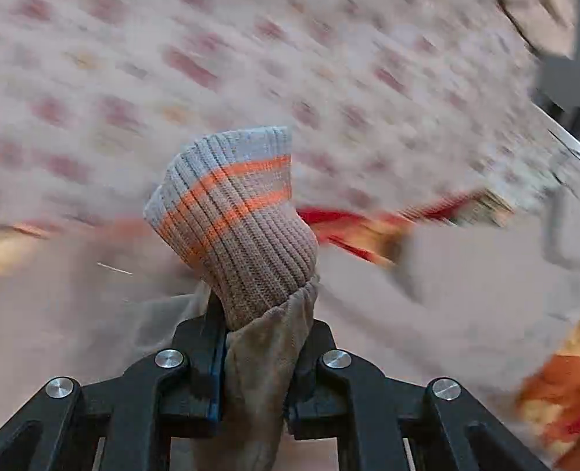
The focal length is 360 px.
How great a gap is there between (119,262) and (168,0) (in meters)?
0.261

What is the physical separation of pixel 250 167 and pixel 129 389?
67 mm

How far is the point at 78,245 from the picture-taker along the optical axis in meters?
0.239

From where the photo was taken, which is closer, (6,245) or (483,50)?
(6,245)

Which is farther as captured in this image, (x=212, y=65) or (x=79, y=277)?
(x=212, y=65)

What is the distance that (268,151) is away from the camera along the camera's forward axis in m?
0.104

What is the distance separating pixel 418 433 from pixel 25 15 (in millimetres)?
398

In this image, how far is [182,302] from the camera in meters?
0.241

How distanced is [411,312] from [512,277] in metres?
0.184

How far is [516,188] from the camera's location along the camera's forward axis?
0.477 meters

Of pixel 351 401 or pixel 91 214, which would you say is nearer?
pixel 351 401

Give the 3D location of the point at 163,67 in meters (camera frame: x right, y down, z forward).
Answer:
(-0.119, -0.159, 0.297)

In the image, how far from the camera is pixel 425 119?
454mm

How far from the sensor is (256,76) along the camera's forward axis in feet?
1.127

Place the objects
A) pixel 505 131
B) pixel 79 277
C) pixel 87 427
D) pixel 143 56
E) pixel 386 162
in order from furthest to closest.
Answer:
pixel 505 131 > pixel 386 162 > pixel 143 56 > pixel 79 277 > pixel 87 427

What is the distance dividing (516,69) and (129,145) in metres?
0.717

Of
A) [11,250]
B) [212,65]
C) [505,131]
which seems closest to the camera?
[11,250]

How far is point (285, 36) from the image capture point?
14.20 inches

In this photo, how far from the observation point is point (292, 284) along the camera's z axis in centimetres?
9.9

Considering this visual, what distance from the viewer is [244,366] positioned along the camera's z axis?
3.59 inches

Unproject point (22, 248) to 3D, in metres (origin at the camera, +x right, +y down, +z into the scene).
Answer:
(-0.235, 0.018, 0.254)

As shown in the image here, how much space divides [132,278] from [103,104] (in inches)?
6.33

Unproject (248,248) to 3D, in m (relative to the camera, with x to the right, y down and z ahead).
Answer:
(-0.011, 0.004, 0.094)
